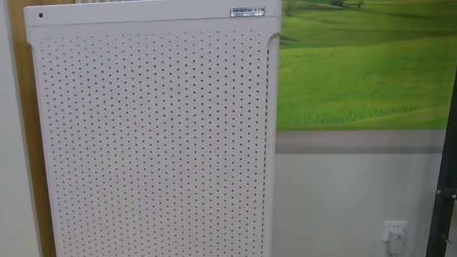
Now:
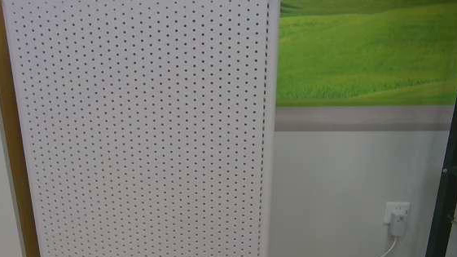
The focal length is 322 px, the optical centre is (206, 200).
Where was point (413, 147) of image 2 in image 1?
[409, 168]
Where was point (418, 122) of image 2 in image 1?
[413, 145]
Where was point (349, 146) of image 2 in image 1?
[347, 168]
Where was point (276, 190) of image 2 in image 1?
[279, 209]
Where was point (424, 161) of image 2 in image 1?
[420, 182]
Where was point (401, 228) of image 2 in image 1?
[399, 246]
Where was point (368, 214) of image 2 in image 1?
[367, 232]
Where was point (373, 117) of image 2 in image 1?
[370, 140]
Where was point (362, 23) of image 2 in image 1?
[357, 54]
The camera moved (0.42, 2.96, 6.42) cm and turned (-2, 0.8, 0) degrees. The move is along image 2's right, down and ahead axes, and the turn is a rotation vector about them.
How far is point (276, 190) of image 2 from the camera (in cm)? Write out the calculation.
Match in image 1: (279, 209)
Lens distortion: small
Corrected for the turn = (279, 209) rotated by (2, -0.8, 0) degrees = (274, 198)
Shift in y = 198 - 190 = 8 px, too small to triangulate
Depth by eye ≈ 120.6 cm
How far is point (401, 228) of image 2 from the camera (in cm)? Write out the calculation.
Match in image 1: (399, 246)
Lens distortion: small
Corrected for the turn = (399, 246) rotated by (2, -0.8, 0) degrees = (392, 234)
Shift in x = 392 - 401 = -9 px, too small to triangulate
Depth by eye ≈ 116.4 cm
